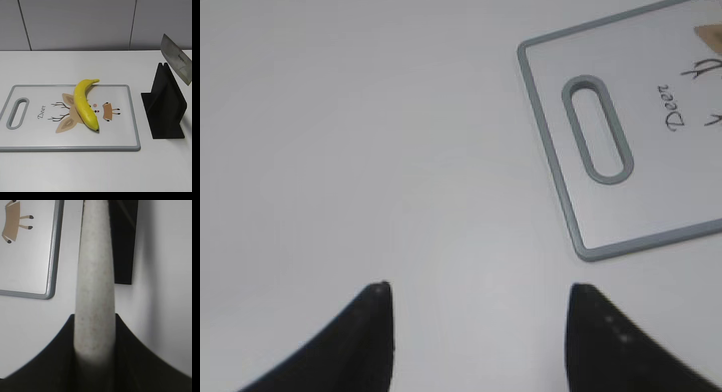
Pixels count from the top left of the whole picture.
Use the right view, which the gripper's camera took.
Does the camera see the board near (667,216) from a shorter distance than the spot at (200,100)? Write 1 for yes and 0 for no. 1
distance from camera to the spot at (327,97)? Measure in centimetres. Close to 51.3 cm.
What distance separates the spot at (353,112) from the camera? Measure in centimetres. The depth is 49.9 cm.
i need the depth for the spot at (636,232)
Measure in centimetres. Around 39.1 cm.
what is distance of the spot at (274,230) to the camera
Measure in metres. 0.470 m.
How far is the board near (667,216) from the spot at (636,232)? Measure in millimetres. I'd say 28 mm.
